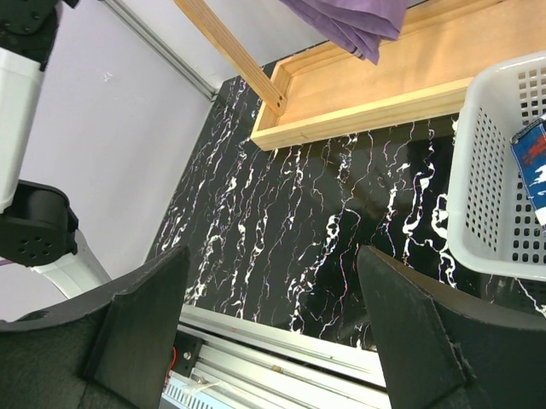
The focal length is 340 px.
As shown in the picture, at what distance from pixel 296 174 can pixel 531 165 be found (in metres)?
0.39

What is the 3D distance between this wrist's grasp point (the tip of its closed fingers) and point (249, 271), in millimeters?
497

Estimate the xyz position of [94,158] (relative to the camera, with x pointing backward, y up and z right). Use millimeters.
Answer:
(-866, 131, -476)

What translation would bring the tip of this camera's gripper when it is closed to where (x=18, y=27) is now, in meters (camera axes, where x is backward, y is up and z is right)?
(-0.128, 0.171, -0.214)

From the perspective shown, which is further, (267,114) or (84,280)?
(267,114)

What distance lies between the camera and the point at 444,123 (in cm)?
52.7

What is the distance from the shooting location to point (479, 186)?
37.6cm

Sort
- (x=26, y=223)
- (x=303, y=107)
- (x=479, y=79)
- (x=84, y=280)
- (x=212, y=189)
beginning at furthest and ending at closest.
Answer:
(x=212, y=189), (x=303, y=107), (x=84, y=280), (x=479, y=79), (x=26, y=223)

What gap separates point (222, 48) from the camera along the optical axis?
656 millimetres

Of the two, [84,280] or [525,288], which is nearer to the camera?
[525,288]

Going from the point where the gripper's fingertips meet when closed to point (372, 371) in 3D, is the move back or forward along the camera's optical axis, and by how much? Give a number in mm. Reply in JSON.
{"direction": "forward", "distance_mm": 276}

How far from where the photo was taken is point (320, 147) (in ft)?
2.21

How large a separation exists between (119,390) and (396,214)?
1.569ft

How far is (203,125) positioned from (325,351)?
2.574ft

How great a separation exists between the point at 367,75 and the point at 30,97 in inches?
22.90

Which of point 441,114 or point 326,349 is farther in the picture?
point 441,114

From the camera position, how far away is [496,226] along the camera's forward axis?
1.301ft

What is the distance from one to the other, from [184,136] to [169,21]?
1.077ft

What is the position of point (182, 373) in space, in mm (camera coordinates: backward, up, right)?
(-610, -305, -173)

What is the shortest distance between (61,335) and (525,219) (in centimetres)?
48.1

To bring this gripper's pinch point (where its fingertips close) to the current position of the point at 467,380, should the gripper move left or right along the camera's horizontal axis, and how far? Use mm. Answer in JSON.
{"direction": "right", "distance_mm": 39}

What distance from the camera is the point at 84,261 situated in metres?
0.46

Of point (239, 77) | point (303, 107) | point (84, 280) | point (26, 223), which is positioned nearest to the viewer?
point (26, 223)

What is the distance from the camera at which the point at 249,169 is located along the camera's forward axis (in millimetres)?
784

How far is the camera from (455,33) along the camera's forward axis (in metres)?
0.59

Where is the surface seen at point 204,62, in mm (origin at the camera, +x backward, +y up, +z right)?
(-1043, 457, -226)

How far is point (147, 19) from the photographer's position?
93.7 centimetres
